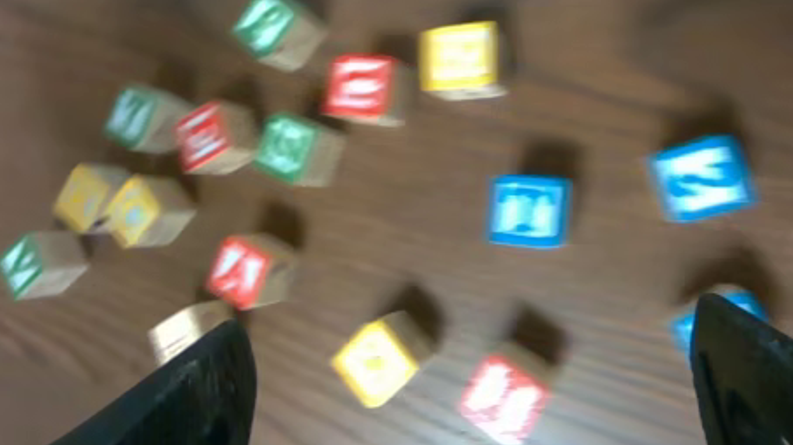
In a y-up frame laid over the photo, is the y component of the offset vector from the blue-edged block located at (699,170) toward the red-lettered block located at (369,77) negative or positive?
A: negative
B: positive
B
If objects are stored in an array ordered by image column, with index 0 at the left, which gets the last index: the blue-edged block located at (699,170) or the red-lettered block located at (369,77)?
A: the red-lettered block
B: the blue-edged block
B
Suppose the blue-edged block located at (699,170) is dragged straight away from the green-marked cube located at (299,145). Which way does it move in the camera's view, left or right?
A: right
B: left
A
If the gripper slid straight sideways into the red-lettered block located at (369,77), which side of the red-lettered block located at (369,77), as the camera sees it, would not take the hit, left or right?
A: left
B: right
A
